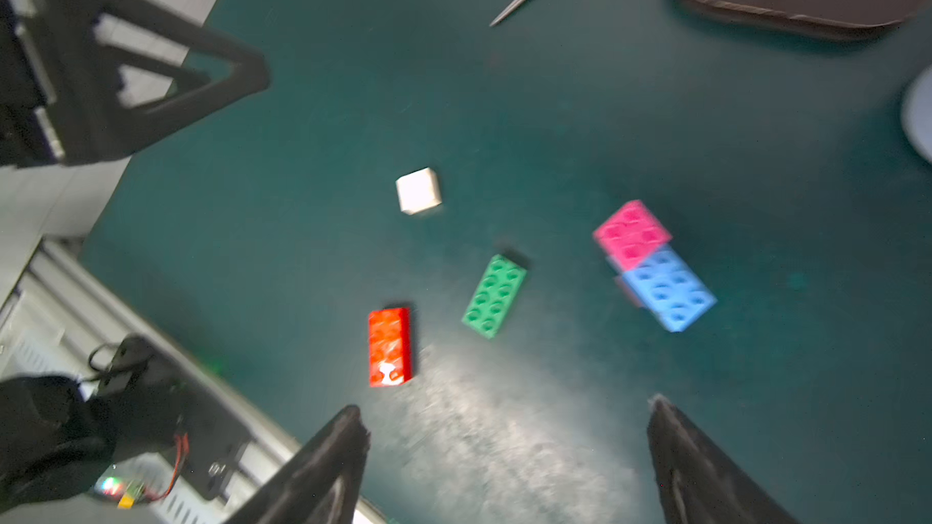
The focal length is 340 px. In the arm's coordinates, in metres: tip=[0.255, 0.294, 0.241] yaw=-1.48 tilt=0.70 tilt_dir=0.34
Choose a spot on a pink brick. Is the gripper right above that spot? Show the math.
Pink brick: pixel (632, 233)
Where the gripper would land: (550, 345)
Offset right in the picture ≈ 0.060 m
Offset up in the picture ≈ 0.076 m
Picture right, in the arm's axes = (cos(yaw), sin(yaw)) = (cos(-1.48), sin(-1.48)) = (0.091, -0.996)
Picture up, in the arm's axes = (-sin(yaw), cos(yaw)) = (0.996, 0.091)
Move = offset right × picture right + offset up × picture up = 0.060 × (0.091, -0.996) + 0.076 × (0.996, 0.091) = (0.081, -0.053) m
New position = tip + move = (0.255, 0.294) + (0.081, -0.053) = (0.336, 0.241) m
Length of the move = √(0.081² + (-0.053)²) = 0.097 m
Lined up (within 0.02 m)? 0.097 ≥ 0.02, so no
